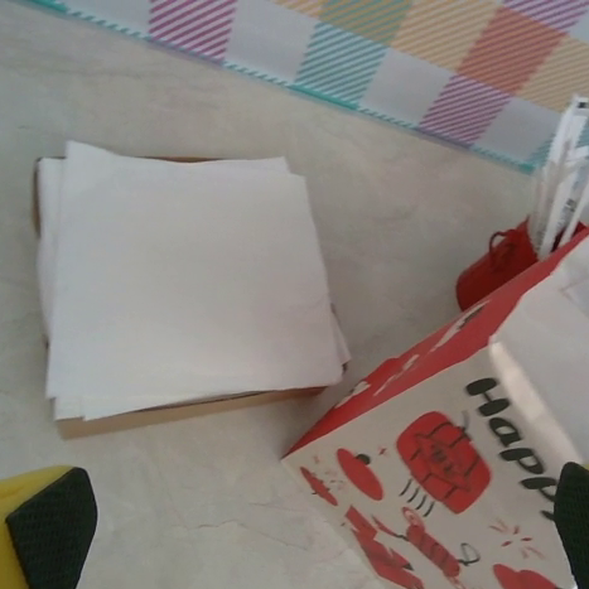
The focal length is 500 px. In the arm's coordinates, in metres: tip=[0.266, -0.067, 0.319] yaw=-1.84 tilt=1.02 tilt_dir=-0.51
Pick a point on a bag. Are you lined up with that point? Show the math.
Bag: at (433, 467)
Going straight down, the gripper lands at: (159, 561)
Offset right in the image ≈ 0.103 m
Offset up in the image ≈ 0.034 m
Image right, in the arm's axes = (cos(yaw), sin(yaw)) = (cos(-1.84), sin(-1.84)) = (-0.266, -0.964)
Image up, in the arm's axes = (-sin(yaw), cos(yaw)) = (0.964, -0.266)
Move = offset right × image right + offset up × image up = 0.103 × (-0.266, -0.964) + 0.034 × (0.964, -0.266) = (0.005, -0.108) m
New position = tip + move = (0.266, -0.067) + (0.005, -0.108) = (0.271, -0.175) m
Distance to move = √(0.005² + (-0.108)²) = 0.108 m
Lined up (within 0.02 m)? 0.108 ≥ 0.02, so no
